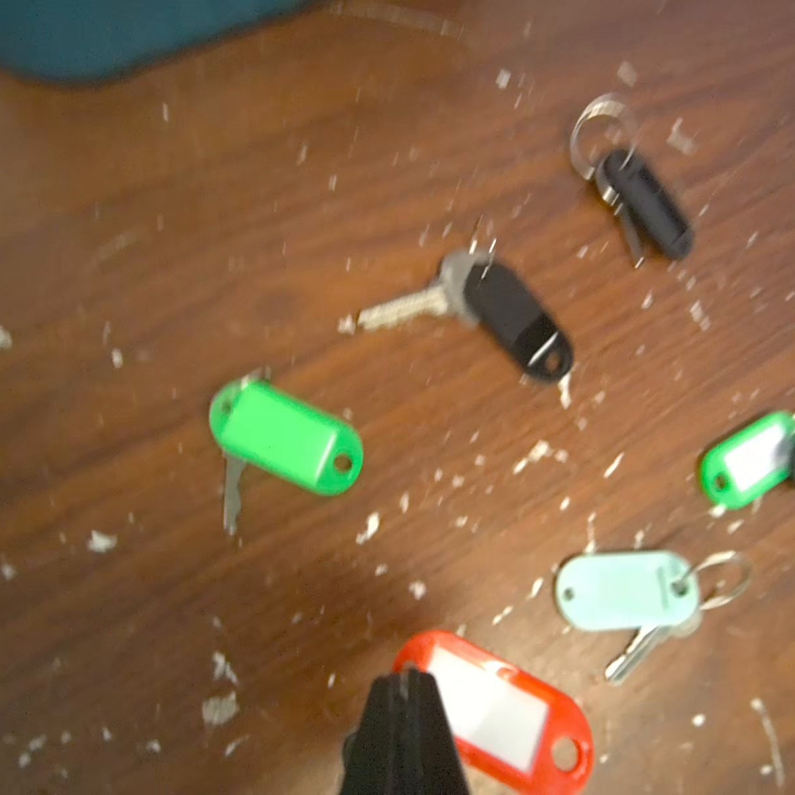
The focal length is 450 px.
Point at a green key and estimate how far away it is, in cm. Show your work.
Position in the image: (747, 462)
Opposite edges: (736, 434), (771, 487)
Apparent size = √((771 - 736)² + (487 - 434)²) = 64 px
Real size ≈ 2.3 cm
Depth = focal length · real size / apparent size = 450 · 2.3 / 64 = 16.2 cm
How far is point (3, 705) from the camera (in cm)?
12.1
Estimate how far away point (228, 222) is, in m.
0.157
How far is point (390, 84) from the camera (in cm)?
17.9
